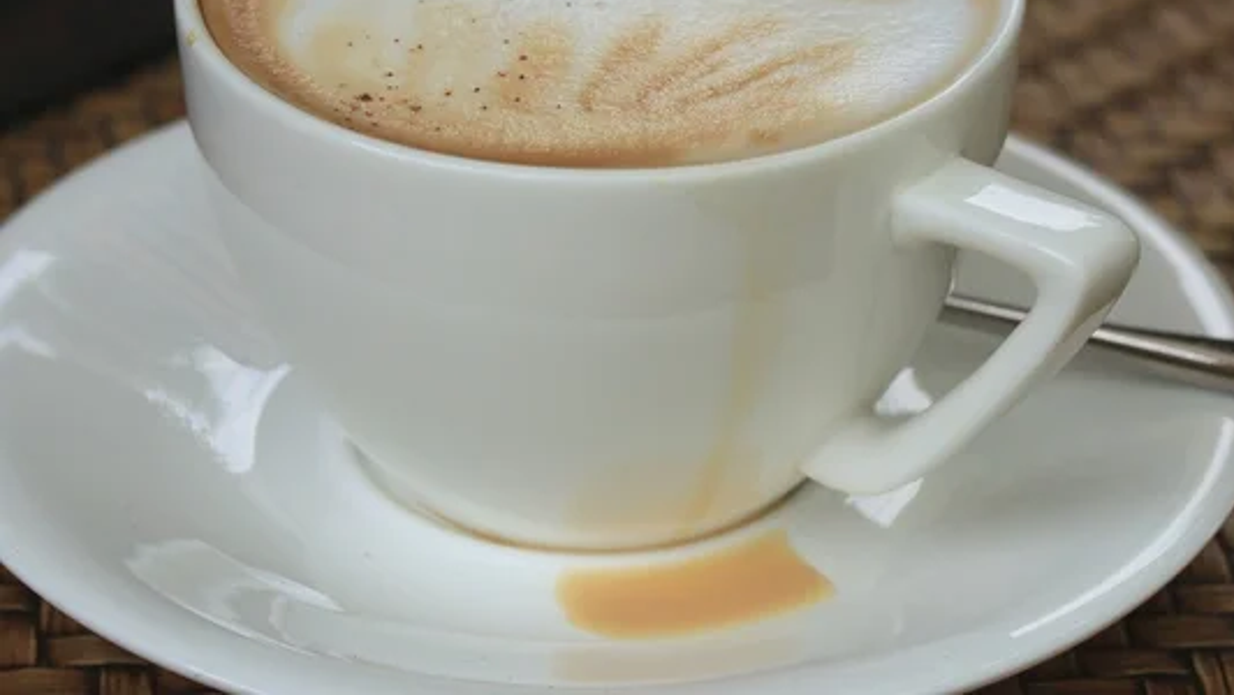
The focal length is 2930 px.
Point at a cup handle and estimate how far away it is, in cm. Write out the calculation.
Location: (1029, 353)
Edges: (867, 492), (1066, 198)
Apparent size = √((1066 - 867)² + (492 - 198)²) = 355 px
Actual size ≈ 3.9 cm
Distance from the camera = focal length · actual size / apparent size = 2930 · 3.9 / 355 = 32.2 cm
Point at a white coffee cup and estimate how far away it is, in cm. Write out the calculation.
Location: (642, 295)
Edges: (260, 302), (1128, 274)
Apparent size = √((1128 - 260)² + (302 - 274)²) = 868 px
Actual size ≈ 9.6 cm
Distance from the camera = focal length · actual size / apparent size = 2930 · 9.6 / 868 = 32.4 cm
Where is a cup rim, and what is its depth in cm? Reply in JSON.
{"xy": [737, 165], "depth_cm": 30.9}
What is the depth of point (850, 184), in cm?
31.6
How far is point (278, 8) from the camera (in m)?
0.345
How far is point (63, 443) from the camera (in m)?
0.344
